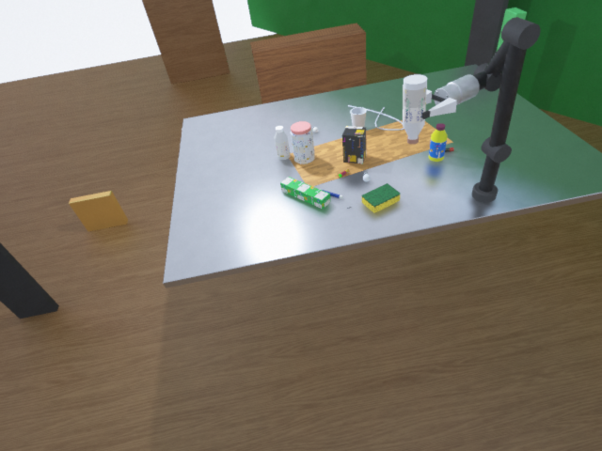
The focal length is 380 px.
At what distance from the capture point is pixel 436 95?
102.2cm

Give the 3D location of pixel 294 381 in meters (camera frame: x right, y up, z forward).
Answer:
(-0.027, -0.695, 1.705)

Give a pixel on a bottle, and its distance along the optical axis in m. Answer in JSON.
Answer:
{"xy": [281, 144], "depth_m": 1.519}

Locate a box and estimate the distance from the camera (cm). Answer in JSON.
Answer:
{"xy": [355, 144], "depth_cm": 143.3}

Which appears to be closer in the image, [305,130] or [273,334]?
[305,130]

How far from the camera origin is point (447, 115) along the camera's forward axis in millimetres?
1677

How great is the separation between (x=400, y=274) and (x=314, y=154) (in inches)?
35.59

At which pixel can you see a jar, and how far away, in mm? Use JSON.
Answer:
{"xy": [302, 142], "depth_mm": 1455}

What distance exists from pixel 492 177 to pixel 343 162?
537 mm

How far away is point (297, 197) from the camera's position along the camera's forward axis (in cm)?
137.7

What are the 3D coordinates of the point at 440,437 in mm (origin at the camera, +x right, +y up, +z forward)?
(538, -816, 1479)

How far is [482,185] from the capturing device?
123.0 centimetres

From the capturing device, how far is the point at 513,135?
1.505 m

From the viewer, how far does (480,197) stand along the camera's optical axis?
124.1 centimetres

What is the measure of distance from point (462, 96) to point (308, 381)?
1301mm

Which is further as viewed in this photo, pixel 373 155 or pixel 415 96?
pixel 373 155

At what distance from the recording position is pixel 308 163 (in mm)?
1521

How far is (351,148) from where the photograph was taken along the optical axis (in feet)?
4.765

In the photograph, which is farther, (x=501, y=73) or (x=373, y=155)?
(x=373, y=155)

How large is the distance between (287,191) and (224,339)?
0.918 metres
